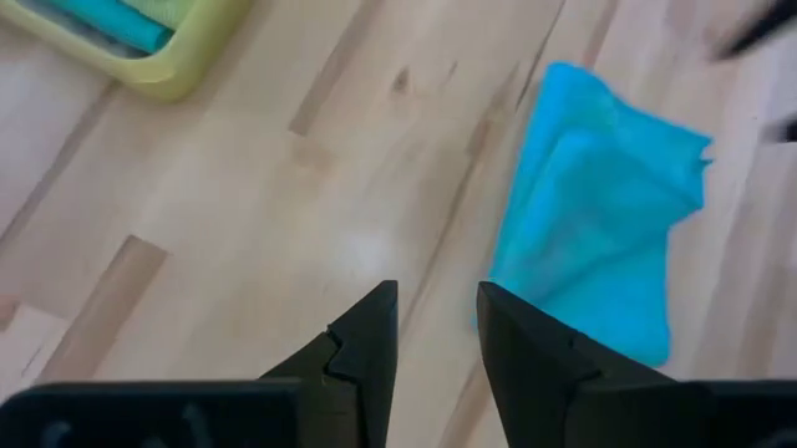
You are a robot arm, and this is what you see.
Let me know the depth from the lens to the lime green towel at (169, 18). 19.3 centimetres
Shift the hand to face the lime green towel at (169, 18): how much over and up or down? 12.3 centimetres to the left, then 8.5 centimetres up
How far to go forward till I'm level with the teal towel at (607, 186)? 18.8 centimetres
